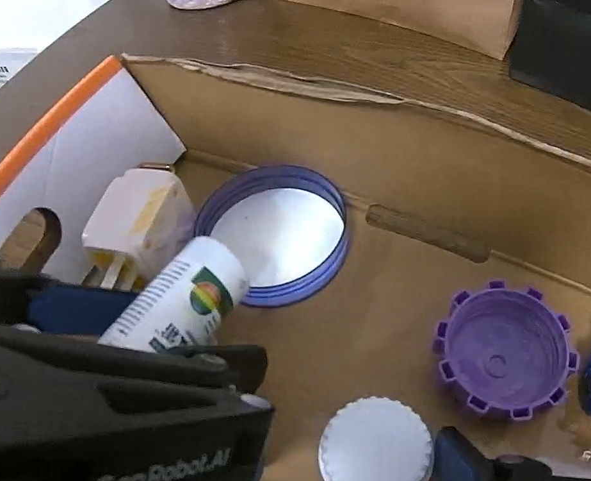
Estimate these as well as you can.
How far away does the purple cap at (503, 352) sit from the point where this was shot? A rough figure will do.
160mm
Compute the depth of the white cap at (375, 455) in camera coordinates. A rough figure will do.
131mm
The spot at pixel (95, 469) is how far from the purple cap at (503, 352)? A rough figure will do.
146mm
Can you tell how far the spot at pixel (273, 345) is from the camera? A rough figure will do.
194mm
